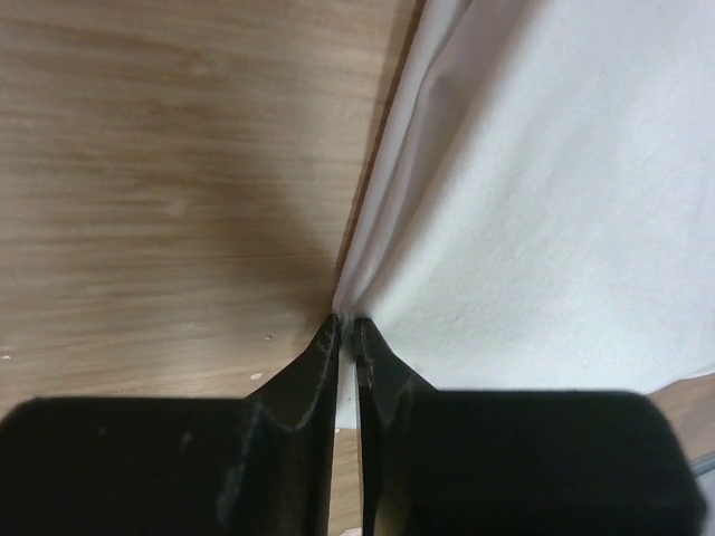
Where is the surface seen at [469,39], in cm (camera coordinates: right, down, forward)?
(2.7, -5.7, 10.7)

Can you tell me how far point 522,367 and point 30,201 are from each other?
0.19 m

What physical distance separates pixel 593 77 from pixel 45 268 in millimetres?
152

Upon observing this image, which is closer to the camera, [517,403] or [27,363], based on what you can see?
[517,403]

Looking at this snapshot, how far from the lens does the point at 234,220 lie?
11.4 cm

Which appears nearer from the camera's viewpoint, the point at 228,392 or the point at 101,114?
the point at 101,114

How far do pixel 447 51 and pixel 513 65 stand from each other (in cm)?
1.8

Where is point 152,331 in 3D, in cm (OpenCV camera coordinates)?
(-5.9, 1.7, 12.5)

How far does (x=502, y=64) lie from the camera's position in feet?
0.36

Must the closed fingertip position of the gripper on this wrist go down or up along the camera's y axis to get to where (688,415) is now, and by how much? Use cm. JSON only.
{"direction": "down", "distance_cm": 12.6}

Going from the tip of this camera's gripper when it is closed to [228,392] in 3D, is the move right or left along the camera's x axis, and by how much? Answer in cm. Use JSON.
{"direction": "left", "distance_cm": 4.2}

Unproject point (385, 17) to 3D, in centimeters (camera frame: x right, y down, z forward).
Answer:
(0.6, -5.7, 9.8)

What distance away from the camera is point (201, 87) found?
0.09m

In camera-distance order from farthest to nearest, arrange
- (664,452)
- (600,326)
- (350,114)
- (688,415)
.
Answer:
1. (688,415)
2. (600,326)
3. (350,114)
4. (664,452)

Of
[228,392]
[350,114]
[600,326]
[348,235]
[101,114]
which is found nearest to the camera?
[101,114]

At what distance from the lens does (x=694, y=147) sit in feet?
0.52

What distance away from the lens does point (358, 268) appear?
13.8 cm

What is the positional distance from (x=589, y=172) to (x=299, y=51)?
10.4 centimetres

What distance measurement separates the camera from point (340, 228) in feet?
0.42

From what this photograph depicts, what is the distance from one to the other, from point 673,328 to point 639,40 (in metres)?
0.17

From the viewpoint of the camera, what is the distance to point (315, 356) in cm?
10.4

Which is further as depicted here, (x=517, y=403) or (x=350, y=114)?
(x=350, y=114)

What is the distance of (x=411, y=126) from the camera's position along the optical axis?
11.5cm

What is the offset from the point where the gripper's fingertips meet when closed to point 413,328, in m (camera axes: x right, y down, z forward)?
(0.024, 0.003, 0.013)

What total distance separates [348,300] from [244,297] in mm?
34

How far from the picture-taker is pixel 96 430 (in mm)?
32

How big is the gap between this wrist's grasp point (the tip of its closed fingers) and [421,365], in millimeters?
44
